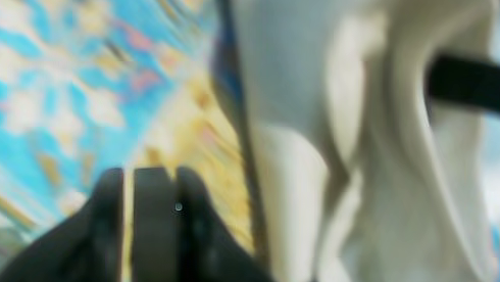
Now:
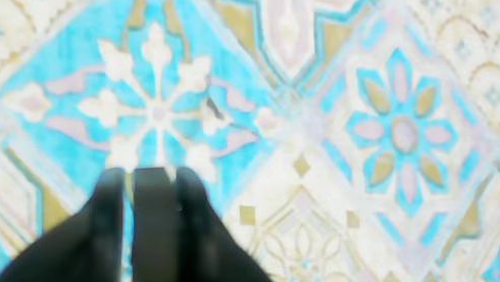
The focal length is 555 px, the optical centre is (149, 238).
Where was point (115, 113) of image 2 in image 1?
[12, 68]
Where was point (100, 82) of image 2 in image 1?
out of view
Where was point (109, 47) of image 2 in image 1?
out of view
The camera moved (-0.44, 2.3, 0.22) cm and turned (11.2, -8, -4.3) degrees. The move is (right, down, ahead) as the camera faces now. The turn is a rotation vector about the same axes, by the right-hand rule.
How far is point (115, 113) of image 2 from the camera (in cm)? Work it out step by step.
Match in image 1: (12, 68)
Lens distortion: small
Without the rotation = (12, 68) rotated by (-11.2, 8, 4.3) degrees = (104, 178)
Shift in y = 178 - 113 = 65 px
Pixels from centre = 178 - 238 = -60 px
Depth = (focal length × move down - pixels from centre × move ahead) / shift = (555 × 2.3 - (-60) × 0.22) / 65 = (1276.5 - (-13.2)) / 65 = 1289.7 / 65 = 19.8 cm
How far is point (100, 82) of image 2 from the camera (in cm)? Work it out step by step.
Match in image 1: out of view, so can't triangulate
Depth by eye ≈ 19.7 cm
